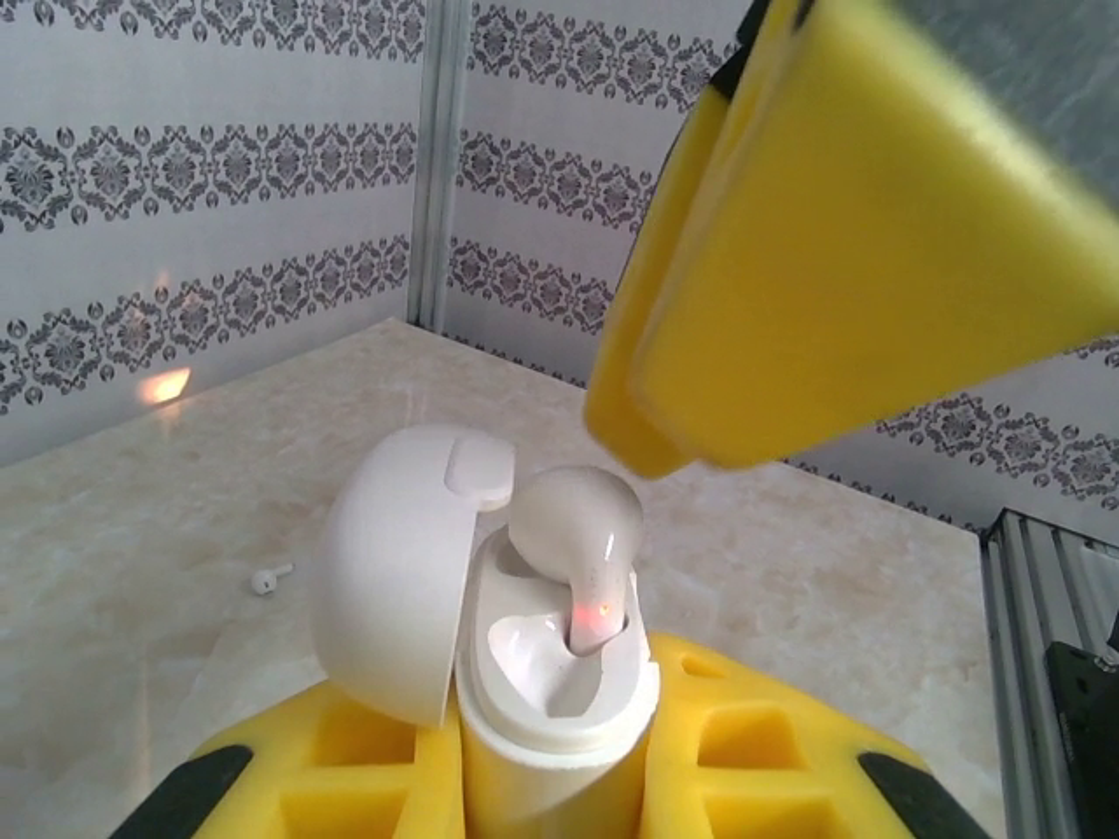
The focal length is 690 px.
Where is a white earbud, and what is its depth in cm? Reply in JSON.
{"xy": [572, 514], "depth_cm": 8.0}
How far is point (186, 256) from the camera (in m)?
0.614
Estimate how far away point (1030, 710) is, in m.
0.468
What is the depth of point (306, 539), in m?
0.503
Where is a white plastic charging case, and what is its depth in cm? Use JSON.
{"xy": [394, 572], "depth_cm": 6.7}
